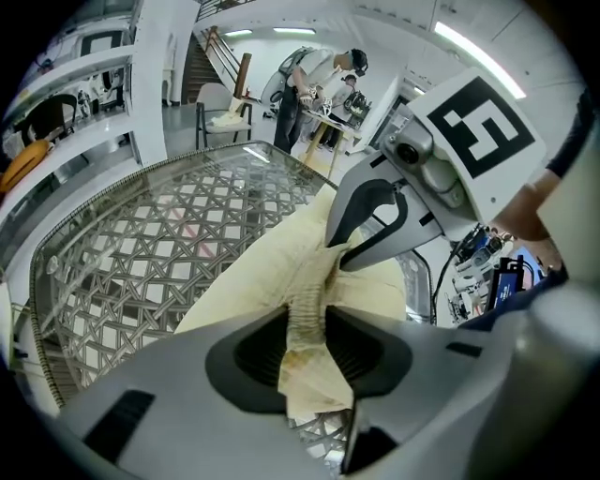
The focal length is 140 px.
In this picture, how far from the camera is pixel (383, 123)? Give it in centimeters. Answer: The depth is 372.8 cm.
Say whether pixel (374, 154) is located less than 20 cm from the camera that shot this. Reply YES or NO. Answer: YES.
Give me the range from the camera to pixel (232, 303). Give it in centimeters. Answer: Approximately 13.3 cm.
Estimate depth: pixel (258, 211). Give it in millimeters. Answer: Roughly 230 mm.
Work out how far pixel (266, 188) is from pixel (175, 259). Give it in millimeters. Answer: ~198 mm
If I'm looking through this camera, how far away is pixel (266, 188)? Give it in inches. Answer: Approximately 10.6 in.
